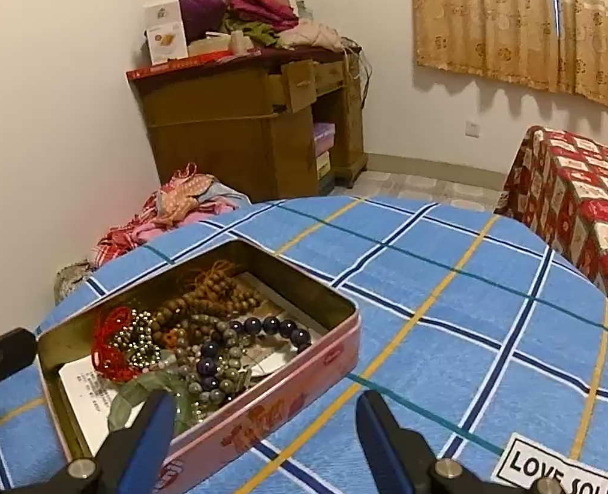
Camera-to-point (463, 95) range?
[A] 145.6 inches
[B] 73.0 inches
[B] 73.0 inches
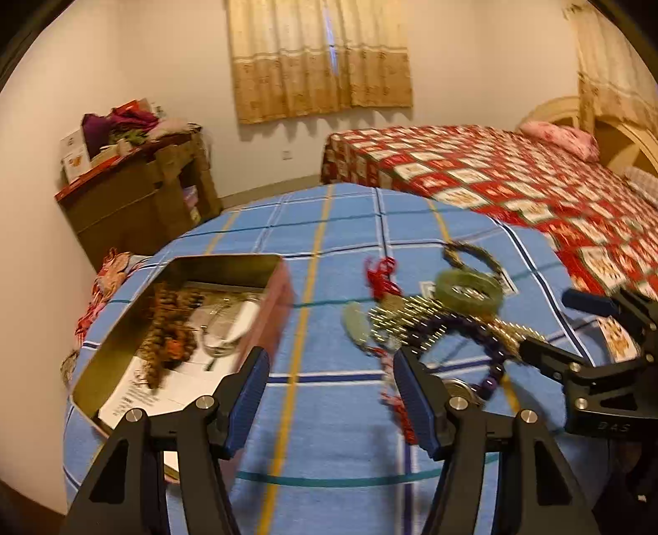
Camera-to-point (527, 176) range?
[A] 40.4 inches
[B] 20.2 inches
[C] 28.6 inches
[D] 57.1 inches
[B] 20.2 inches
